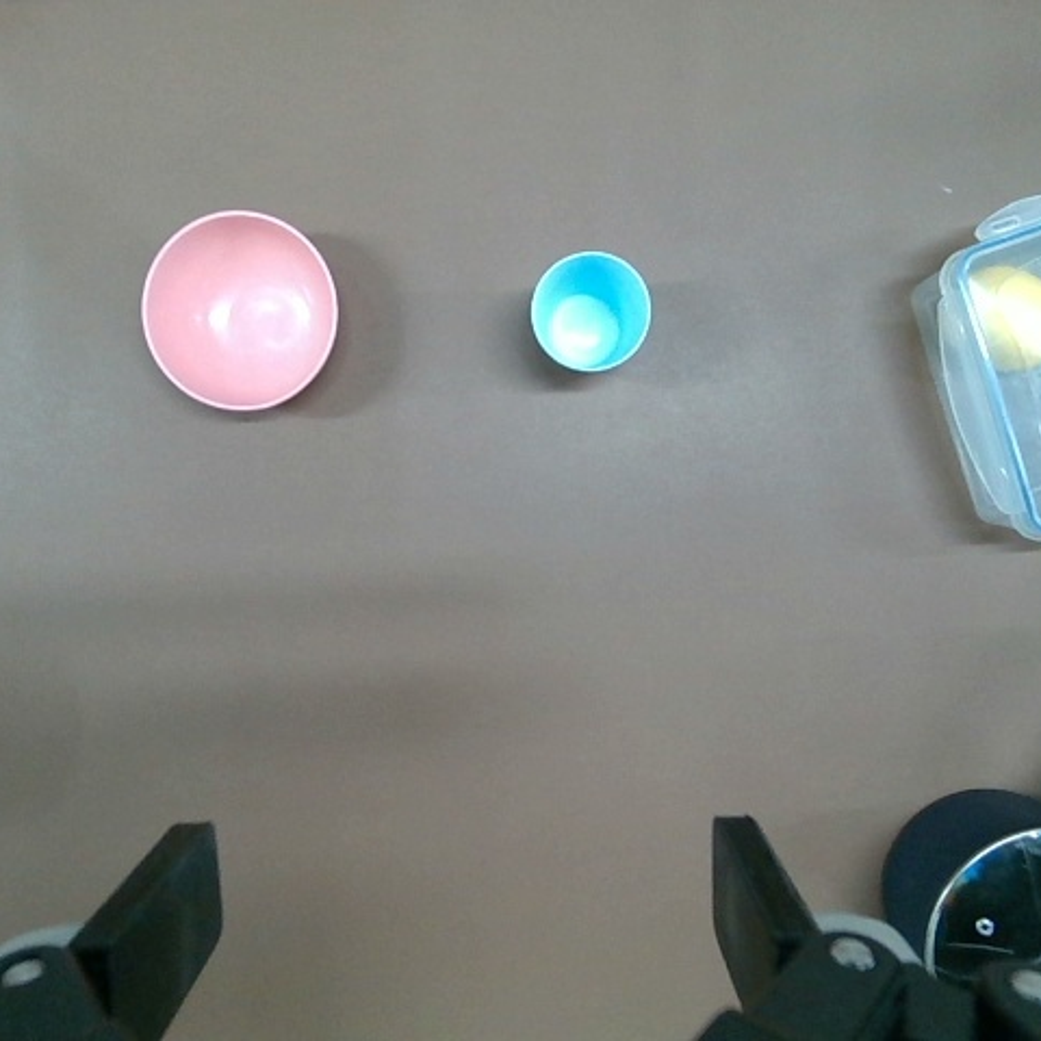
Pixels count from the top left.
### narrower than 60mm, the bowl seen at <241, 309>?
no

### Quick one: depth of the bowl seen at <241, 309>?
The distance between the lens and the bowl seen at <241, 309> is 609mm.

